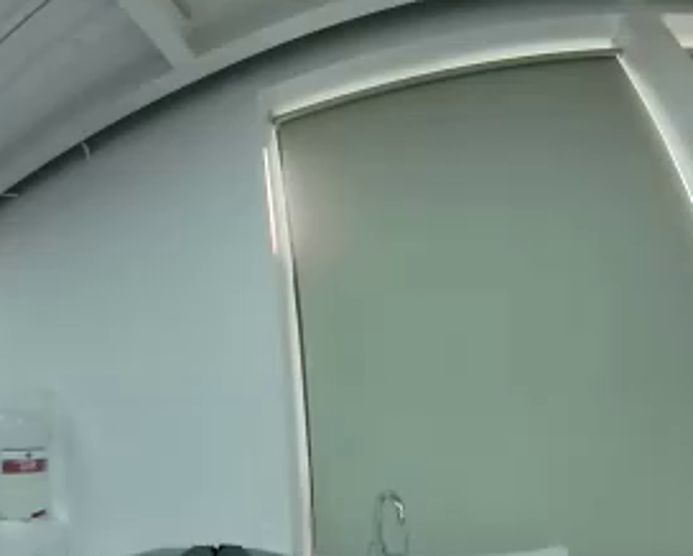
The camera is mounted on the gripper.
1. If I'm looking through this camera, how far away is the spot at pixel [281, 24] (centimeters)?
about 144 centimeters
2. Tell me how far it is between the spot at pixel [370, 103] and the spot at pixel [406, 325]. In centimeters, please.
about 95 centimeters
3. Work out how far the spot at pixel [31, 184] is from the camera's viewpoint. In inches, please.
about 71 inches
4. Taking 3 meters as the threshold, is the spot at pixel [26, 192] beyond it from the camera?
no
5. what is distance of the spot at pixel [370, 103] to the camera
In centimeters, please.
about 165 centimeters
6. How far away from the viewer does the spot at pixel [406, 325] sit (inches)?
about 51 inches
